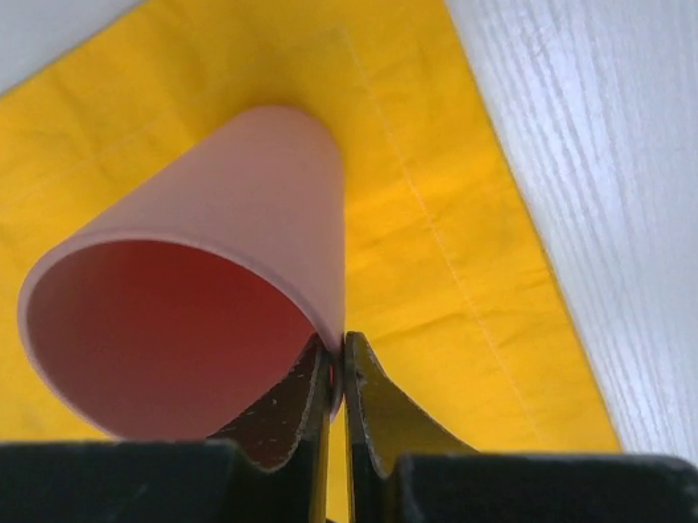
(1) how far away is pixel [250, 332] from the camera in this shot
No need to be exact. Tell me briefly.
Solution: The image puts pixel [250, 332] at a depth of 199 mm.
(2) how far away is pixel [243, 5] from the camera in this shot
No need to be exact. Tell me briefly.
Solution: The image puts pixel [243, 5] at a depth of 209 mm.
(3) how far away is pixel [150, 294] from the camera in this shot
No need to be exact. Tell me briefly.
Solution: The image puts pixel [150, 294] at a depth of 183 mm.
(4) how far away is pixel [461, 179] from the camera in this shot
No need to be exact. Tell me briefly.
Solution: The image puts pixel [461, 179] at a depth of 237 mm.
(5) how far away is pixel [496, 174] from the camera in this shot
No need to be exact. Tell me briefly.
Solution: The image puts pixel [496, 174] at a depth of 235 mm.
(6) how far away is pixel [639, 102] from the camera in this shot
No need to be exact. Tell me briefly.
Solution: The image puts pixel [639, 102] at a depth of 215 mm.
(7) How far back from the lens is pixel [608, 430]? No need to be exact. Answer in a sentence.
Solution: The estimated depth of pixel [608, 430] from the camera is 305 mm.
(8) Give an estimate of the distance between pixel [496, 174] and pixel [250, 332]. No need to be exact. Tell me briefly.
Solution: Between pixel [496, 174] and pixel [250, 332], the distance is 129 mm.
